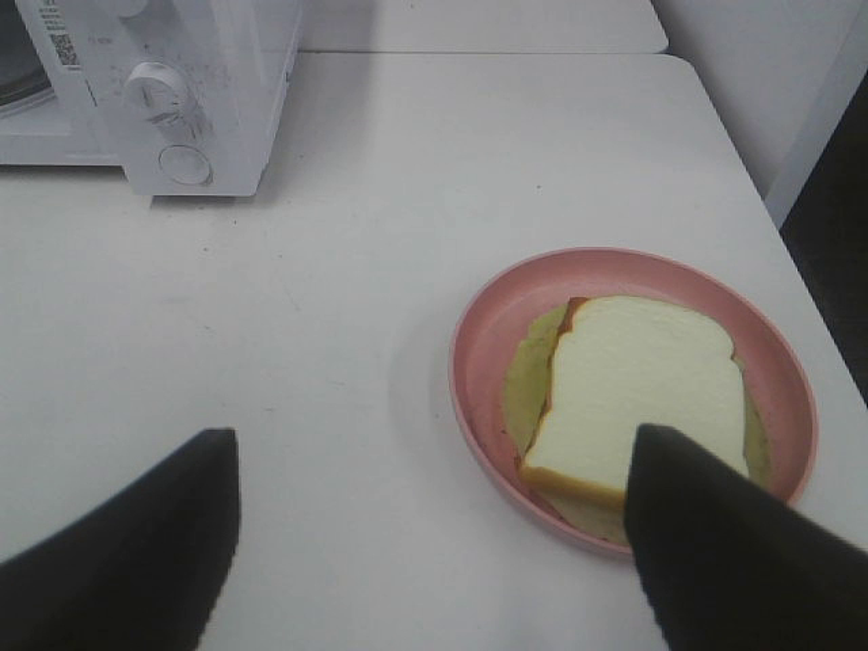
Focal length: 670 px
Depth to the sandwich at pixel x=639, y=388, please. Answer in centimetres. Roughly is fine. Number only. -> 37
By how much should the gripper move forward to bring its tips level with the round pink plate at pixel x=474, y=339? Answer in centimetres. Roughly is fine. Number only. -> 29
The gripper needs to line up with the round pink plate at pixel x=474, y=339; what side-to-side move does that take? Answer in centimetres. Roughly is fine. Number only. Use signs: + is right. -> +3
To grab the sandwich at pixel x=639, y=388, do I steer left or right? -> right
